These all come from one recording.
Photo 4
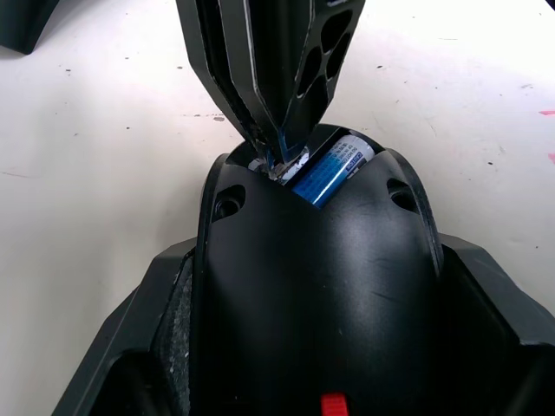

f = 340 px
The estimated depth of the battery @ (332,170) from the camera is nine centimetres.
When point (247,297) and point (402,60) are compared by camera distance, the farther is point (402,60).
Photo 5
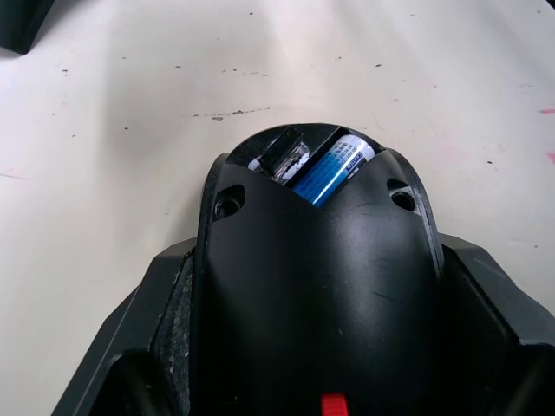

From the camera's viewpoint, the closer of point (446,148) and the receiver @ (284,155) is the receiver @ (284,155).
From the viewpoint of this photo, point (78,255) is eleven centimetres away.
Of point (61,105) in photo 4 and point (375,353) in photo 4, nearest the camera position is point (375,353) in photo 4.
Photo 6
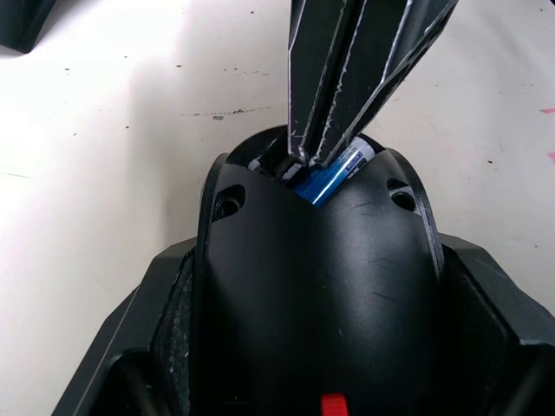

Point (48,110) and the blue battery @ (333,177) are fourteen centimetres apart.
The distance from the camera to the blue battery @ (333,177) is eight centimetres.
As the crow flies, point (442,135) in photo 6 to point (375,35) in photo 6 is eight centimetres.
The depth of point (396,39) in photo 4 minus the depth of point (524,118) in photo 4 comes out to three centimetres.
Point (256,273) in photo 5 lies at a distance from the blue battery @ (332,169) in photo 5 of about four centimetres.
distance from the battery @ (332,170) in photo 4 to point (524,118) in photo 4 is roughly nine centimetres
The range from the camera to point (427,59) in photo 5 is fifteen centimetres.
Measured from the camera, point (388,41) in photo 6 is six centimetres away.
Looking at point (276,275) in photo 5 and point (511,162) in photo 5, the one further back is point (511,162) in photo 5.
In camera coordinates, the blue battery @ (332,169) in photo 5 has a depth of nine centimetres.
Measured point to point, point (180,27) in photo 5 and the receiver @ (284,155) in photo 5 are twelve centimetres apart.
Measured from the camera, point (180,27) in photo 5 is seventeen centimetres away.
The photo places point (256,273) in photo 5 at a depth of seven centimetres.
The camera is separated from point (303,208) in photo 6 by eight centimetres.
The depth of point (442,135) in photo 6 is thirteen centimetres.
